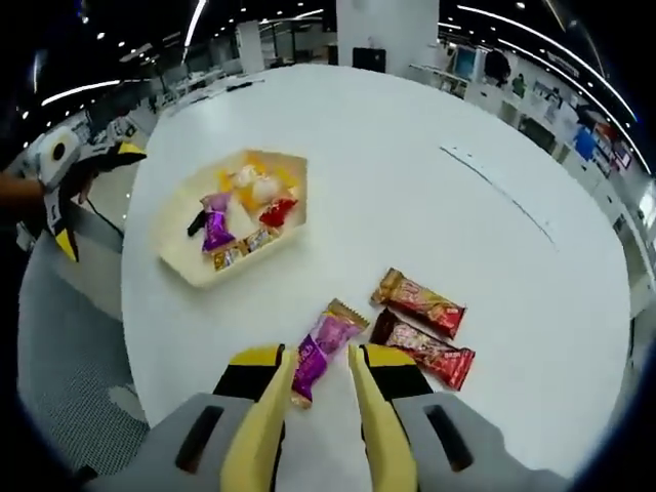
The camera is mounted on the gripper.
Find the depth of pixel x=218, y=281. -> approx. 19.1 centimetres
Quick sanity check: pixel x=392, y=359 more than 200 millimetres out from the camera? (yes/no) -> no
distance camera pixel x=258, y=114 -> approx. 48.6 centimetres
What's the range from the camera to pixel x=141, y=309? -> approx. 18.6 centimetres
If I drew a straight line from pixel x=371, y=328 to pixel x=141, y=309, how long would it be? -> approx. 26.0 centimetres
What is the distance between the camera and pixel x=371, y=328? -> approx. 17.0 centimetres
